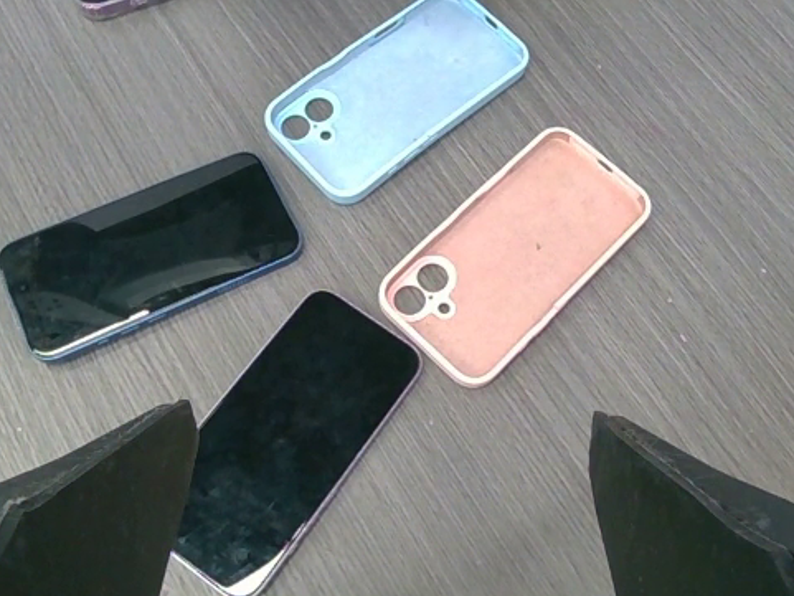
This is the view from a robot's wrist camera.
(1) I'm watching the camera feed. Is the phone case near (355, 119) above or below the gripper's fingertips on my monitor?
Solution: Above.
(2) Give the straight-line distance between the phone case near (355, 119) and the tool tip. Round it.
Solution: 0.30 meters.
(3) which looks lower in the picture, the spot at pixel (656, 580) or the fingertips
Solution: The spot at pixel (656, 580).
